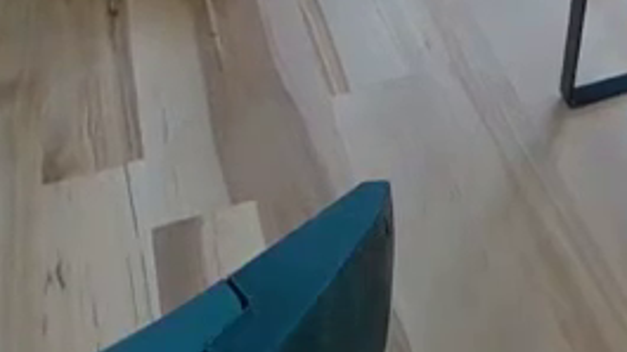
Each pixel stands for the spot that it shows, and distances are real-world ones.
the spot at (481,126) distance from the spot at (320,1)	0.124 m
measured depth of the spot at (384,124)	0.367 m
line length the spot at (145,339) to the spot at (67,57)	0.377 m
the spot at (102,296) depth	0.337 m
